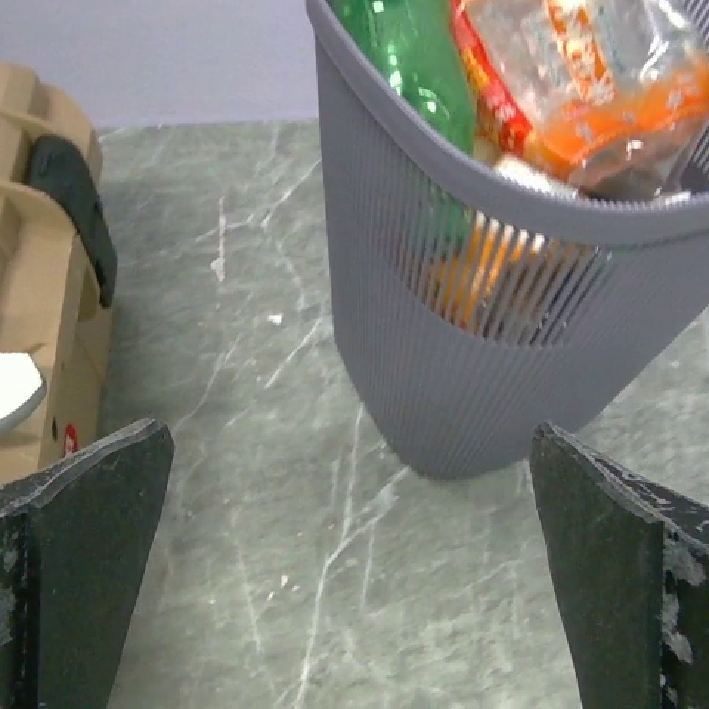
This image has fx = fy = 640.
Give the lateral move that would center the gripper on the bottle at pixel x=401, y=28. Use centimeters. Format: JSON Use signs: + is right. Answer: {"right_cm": 1.6}
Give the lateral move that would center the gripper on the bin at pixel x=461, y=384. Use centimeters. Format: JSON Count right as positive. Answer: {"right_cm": 5.2}
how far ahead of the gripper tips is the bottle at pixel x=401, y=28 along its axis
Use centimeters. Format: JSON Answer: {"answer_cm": 23.6}
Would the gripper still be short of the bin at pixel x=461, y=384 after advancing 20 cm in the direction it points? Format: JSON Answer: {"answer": false}
